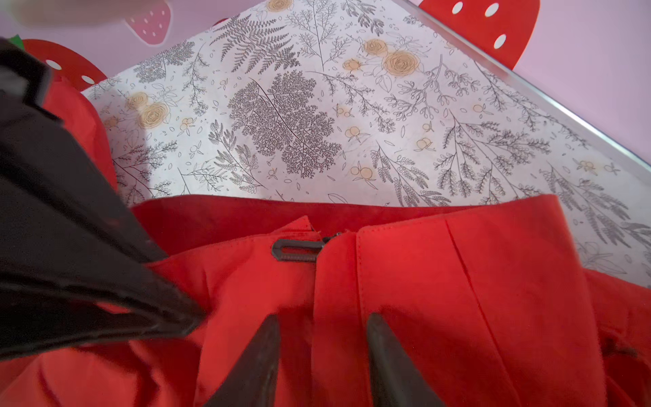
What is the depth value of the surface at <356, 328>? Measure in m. Around 0.094 m
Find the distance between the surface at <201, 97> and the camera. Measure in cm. Around 28.2 cm
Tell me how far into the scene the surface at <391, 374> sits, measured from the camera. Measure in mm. Around 66 mm
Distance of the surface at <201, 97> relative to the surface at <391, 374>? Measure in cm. Around 32.0 cm
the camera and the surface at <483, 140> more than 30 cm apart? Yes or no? No
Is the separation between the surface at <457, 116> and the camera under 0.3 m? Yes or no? Yes
